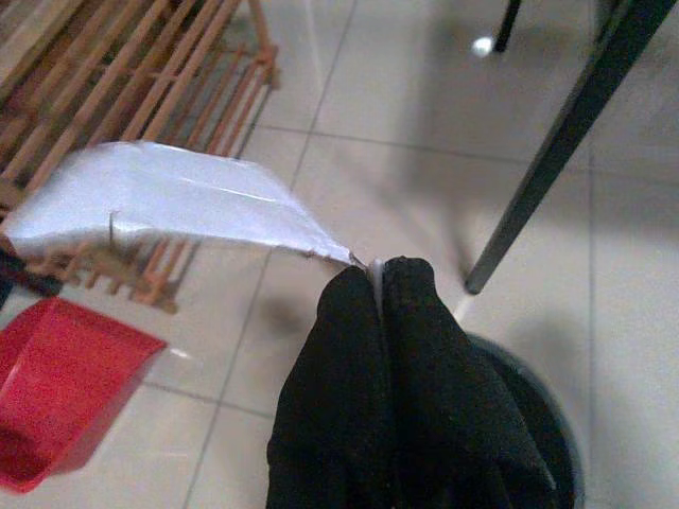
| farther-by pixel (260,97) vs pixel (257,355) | 208 millimeters |
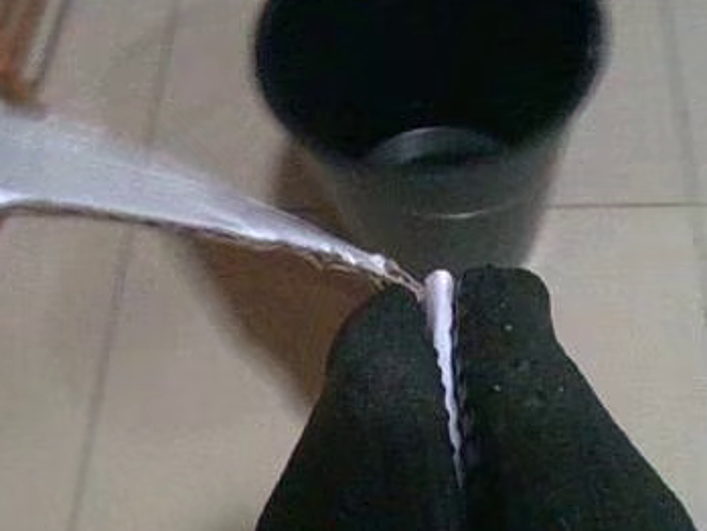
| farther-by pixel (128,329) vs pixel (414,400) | 739 millimeters |
